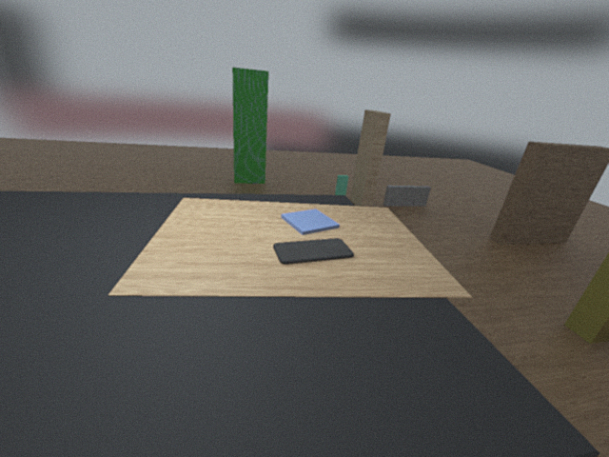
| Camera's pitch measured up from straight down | 65° |
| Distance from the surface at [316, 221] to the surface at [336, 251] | 14.4 cm |
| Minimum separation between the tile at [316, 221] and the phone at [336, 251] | 3.7 cm |
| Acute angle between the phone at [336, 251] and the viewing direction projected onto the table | 69° |
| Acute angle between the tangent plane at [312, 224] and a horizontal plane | 1° |
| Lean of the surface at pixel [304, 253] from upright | 90° |
